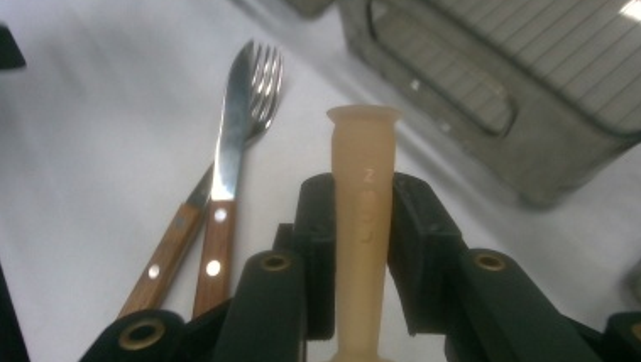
(1) Need depth of point (x=447, y=14) from the camera.
Solution: 0.128 m
(2) I'd like the distance from the camera to the pale spoon near (x=361, y=229).
Solution: 0.079 m
(3) What's the depth of point (x=320, y=63) in this frame?
Solution: 0.228 m
(4) Does the camera see point (x=378, y=230) from a shorter distance than point (x=398, y=88)? (Y/N)
Solution: Y
(5) camera to point (x=597, y=268) distance pls
Solution: 0.156 m
